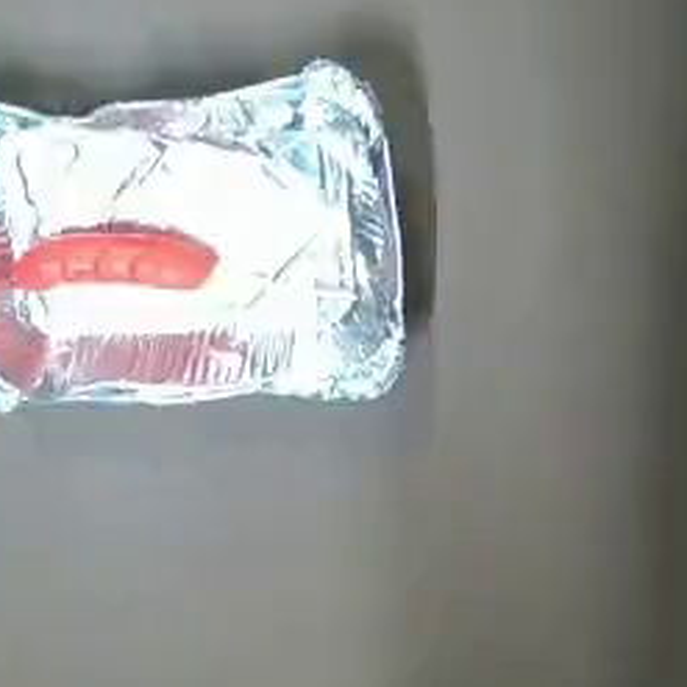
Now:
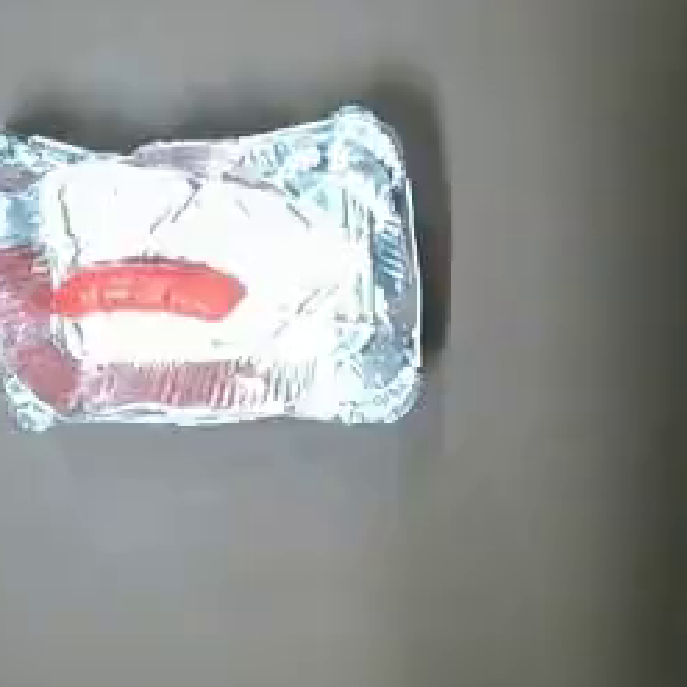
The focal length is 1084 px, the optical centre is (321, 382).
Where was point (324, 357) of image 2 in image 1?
[303, 328]
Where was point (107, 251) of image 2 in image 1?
[69, 220]
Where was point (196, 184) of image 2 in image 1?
[161, 146]
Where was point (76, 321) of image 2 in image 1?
[40, 294]
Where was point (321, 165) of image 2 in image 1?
[294, 123]
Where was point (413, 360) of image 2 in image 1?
[395, 331]
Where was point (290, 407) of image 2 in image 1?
[268, 382]
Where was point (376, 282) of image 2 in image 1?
[356, 247]
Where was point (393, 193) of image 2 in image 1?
[370, 153]
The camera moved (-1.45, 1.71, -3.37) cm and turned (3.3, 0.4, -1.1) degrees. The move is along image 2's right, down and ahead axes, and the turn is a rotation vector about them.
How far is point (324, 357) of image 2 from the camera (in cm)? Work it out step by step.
In image 1: (303, 328)
Lens distortion: small
With the camera's turn undone = (303, 328) rotated by (-3.3, -0.4, 1.1) degrees = (296, 390)
Disparity in y = 390 - 357 = 33 px
Pixels from centre = 390 - 382 = 8 px
Depth = (focal length · move down - pixels from centre · move ahead) / disparity = (1084 · 1.71 - 8 · (-3.37)) / 33 = (1853.64 - (-26.96)) / 33 = 1880.6 / 33 = 57.0 cm
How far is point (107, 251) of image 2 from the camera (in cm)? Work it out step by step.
In image 1: (69, 220)
Lens distortion: small
With the camera's turn undone = (69, 220) rotated by (-3.3, -0.4, 1.1) degrees = (65, 278)
Disparity in x = 65 - 107 = -42 px
Pixels from centre = 65 - 321 = -256 px
Depth = (focal length · move right - pixels from centre · move ahead) / disparity = (1084 · (-1.45) - (-256) · (-3.37)) / (-42) = (-1571.8 - 862.72) / (-42) = -2434.52 / (-42) = 58.0 cm
